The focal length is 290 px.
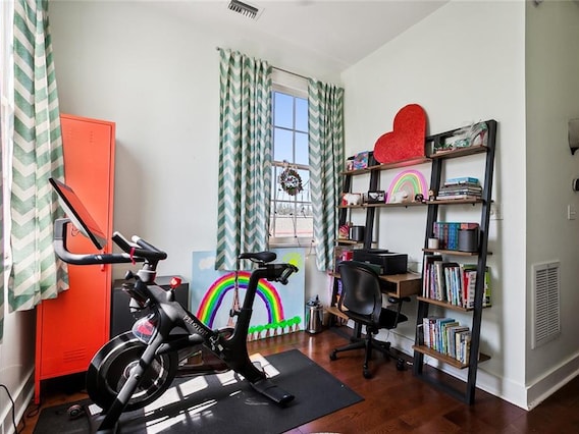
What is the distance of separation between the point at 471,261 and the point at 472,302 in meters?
0.37

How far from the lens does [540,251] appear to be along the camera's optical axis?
208cm

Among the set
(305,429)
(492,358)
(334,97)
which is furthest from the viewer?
(334,97)

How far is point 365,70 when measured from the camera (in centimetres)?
340

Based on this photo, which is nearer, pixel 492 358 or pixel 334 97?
pixel 492 358

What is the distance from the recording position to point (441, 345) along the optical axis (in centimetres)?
217

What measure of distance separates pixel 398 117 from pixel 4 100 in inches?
117

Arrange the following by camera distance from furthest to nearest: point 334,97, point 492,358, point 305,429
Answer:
1. point 334,97
2. point 492,358
3. point 305,429

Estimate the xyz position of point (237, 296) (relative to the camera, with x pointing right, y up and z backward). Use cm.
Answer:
(-50, -77, -281)

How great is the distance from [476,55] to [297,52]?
1.87 meters

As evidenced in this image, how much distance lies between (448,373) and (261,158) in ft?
8.48

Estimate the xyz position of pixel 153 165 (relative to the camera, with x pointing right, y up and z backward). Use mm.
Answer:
(-1230, 467, -2666)

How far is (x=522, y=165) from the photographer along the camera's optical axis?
1977mm

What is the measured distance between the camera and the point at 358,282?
2.47m

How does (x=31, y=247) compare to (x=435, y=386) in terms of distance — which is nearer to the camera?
(x=31, y=247)

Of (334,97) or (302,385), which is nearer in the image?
(302,385)

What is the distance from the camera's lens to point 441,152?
2318 mm

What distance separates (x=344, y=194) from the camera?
3.40m

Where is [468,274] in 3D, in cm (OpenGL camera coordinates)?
(129, -42, -204)

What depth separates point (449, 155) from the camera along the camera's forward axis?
2.36 m

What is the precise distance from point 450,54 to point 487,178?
1.23 metres

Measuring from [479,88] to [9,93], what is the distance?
3.23m

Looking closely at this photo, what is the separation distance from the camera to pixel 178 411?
188 centimetres
